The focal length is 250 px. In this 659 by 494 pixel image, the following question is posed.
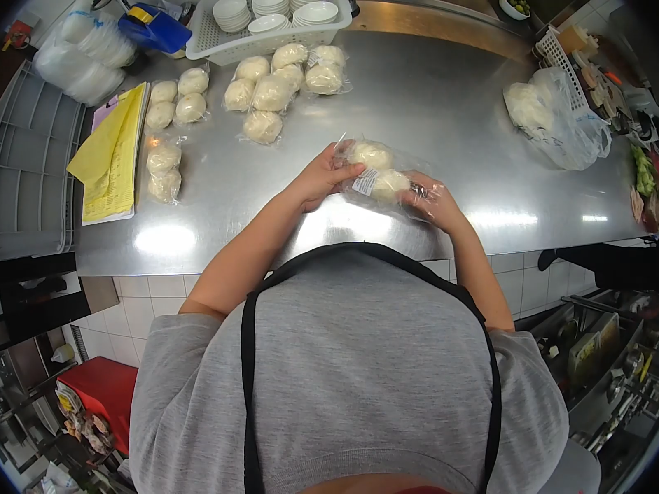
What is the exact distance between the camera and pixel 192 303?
0.282 metres

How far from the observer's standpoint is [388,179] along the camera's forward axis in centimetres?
34.1

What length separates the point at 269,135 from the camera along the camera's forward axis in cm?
39.3

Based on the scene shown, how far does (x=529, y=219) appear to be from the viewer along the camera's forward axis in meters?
0.424

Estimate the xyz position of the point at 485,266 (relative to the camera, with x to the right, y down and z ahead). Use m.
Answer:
(0.231, 0.028, 0.324)

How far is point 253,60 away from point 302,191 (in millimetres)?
292

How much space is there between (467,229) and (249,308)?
31.7 cm

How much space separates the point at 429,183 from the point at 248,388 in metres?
0.337

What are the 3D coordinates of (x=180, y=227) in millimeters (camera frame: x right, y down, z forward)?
(-285, -38, 424)

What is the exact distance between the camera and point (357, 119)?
1154mm

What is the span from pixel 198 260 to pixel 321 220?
21.28 inches

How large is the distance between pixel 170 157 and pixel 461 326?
1.592 ft

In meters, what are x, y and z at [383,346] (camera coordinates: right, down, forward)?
(0.038, 0.070, 0.166)

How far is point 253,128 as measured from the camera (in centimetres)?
37.8

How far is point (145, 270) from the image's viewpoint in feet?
1.411

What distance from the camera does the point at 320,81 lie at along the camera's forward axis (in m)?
0.365

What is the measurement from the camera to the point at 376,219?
0.964 m
